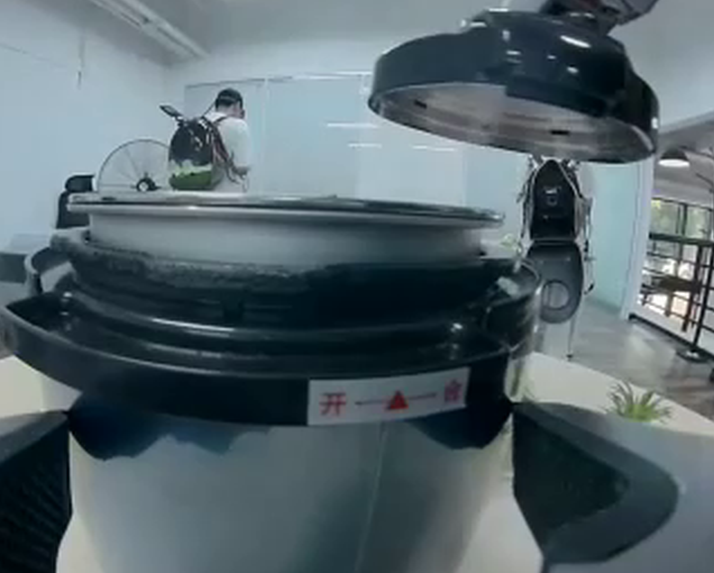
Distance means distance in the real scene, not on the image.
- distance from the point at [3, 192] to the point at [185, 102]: 248.7 centimeters
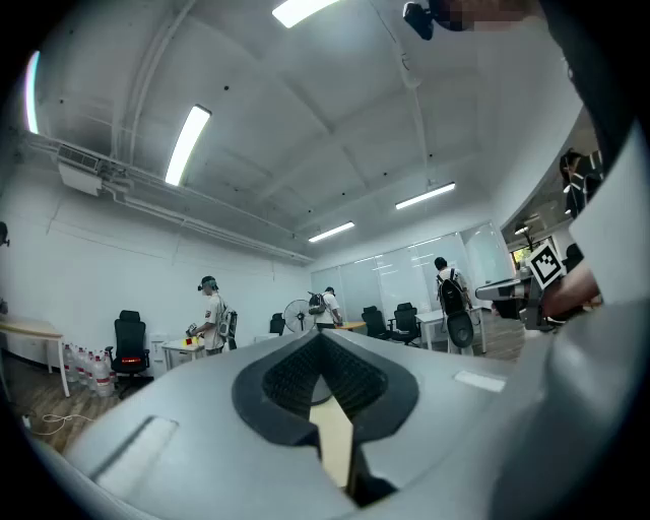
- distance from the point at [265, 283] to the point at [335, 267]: 217.5 centimeters
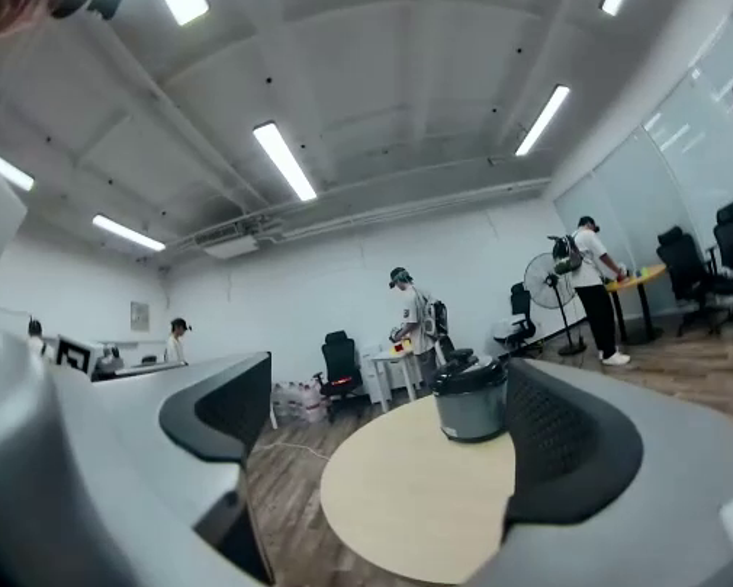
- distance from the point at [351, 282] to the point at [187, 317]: 363.4 centimeters
